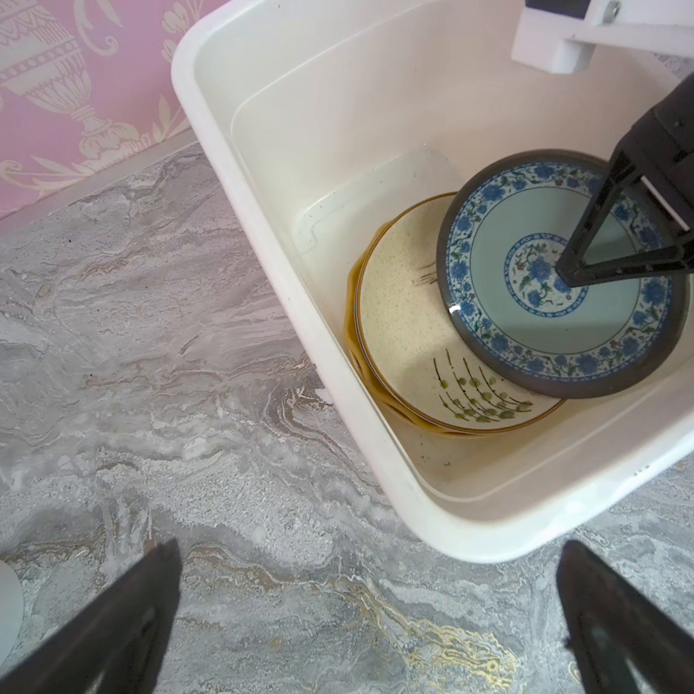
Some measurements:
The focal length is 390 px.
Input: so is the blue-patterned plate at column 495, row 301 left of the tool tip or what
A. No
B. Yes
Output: A
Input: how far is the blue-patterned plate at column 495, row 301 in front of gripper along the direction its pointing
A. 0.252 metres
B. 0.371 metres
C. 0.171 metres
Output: C
